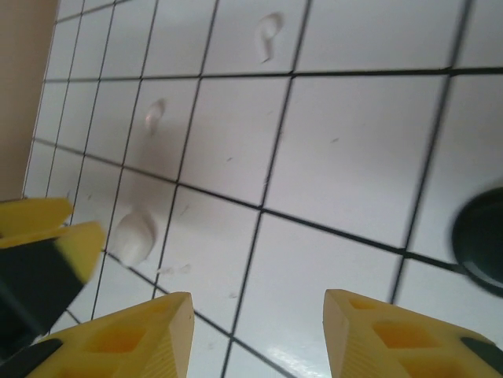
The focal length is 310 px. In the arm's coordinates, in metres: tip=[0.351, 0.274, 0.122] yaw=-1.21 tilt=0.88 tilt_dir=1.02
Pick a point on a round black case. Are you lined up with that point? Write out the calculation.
Round black case: pixel (481, 240)
Going straight down, the gripper lands at: (371, 278)
Error right in the image ~ 0.055 m
Error up in the image ~ 0.020 m
Image right, in the arm's axes = (cos(yaw), sin(yaw)) = (cos(-1.21), sin(-1.21)) = (0.353, -0.936)
Image up, in the arm's axes = (-sin(yaw), cos(yaw)) = (0.936, 0.353)
Move = error right * image right + error up * image up = 0.055 * (0.353, -0.936) + 0.020 * (0.936, 0.353) = (0.038, -0.044) m
Target = tip + move = (0.351, 0.274) + (0.038, -0.044) = (0.389, 0.230) m
Distance to move = sqrt(0.038**2 + (-0.044)**2) = 0.058 m
Lined up (within 0.02 m)? 0.058 >= 0.02, so no
